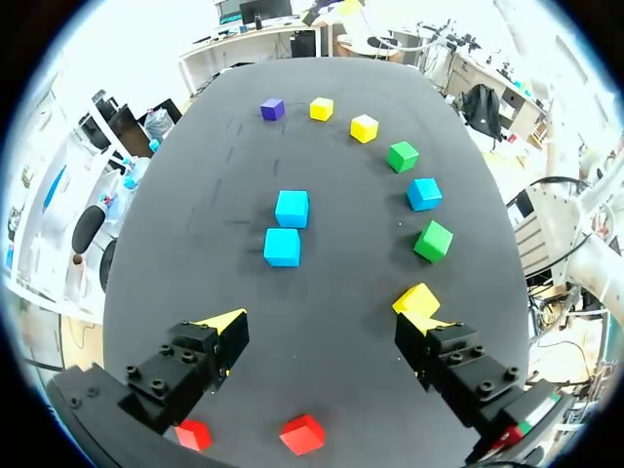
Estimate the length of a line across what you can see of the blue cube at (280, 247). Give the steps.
Actual span ≈ 3.4 cm
Endpoints: (264, 247), (299, 247)
Span in pixels = 299 − 264 = 35 px
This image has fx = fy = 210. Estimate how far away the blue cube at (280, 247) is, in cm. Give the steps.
Distance = focal length × actual span / span in pixels = 210 × 3.4 / 35 = 20.4 cm
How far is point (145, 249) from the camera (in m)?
0.224
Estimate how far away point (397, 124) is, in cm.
31.4
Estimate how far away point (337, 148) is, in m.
0.284
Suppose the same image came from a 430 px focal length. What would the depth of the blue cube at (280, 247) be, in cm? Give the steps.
Distance = focal length × actual span / span in pixels = 430 × 3.4 / 35 = 41.8 cm
